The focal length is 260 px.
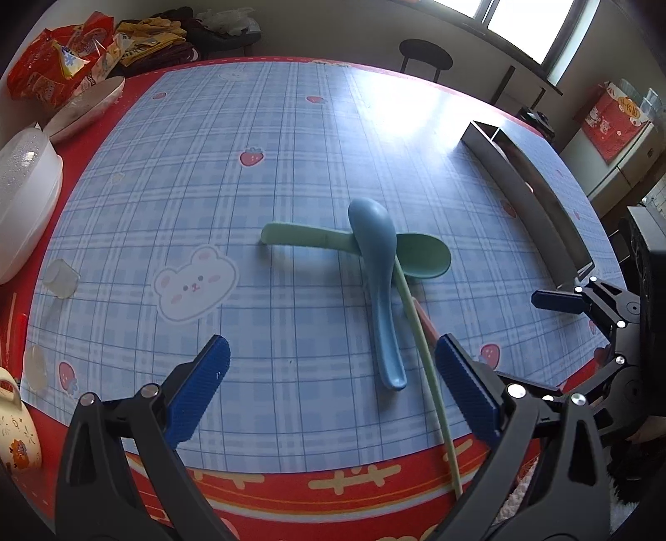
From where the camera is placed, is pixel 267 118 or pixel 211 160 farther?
pixel 267 118

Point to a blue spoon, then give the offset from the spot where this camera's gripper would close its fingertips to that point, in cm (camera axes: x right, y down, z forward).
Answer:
(377, 266), offset (3.2, -3.5, 4.9)

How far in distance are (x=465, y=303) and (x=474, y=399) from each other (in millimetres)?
149

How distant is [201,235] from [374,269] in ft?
0.45

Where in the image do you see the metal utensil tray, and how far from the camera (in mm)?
[529,196], 252 mm

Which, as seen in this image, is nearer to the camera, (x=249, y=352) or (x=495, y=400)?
(x=495, y=400)

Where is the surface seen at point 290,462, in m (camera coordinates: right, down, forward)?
(-0.027, 0.124, 0.127)

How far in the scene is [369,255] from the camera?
7.10 inches

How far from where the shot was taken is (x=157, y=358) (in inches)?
5.47

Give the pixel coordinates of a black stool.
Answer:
(425, 52)

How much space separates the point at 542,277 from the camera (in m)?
0.24

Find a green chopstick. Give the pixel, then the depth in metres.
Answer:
(427, 362), 0.164 metres

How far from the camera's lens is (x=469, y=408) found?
0.07 meters

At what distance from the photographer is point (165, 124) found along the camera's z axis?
248 mm

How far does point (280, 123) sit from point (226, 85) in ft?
0.54

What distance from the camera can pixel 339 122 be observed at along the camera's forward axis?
29.2 centimetres

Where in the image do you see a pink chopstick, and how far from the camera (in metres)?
[427, 321], 0.182 metres

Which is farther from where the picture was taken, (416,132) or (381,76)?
(381,76)

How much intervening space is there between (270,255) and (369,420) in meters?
0.14

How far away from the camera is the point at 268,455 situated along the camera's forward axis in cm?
12.7

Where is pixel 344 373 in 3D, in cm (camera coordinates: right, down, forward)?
(0.7, 7.1, 16.1)

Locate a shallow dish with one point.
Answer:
[85, 106]

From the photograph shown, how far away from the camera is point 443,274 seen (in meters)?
0.19
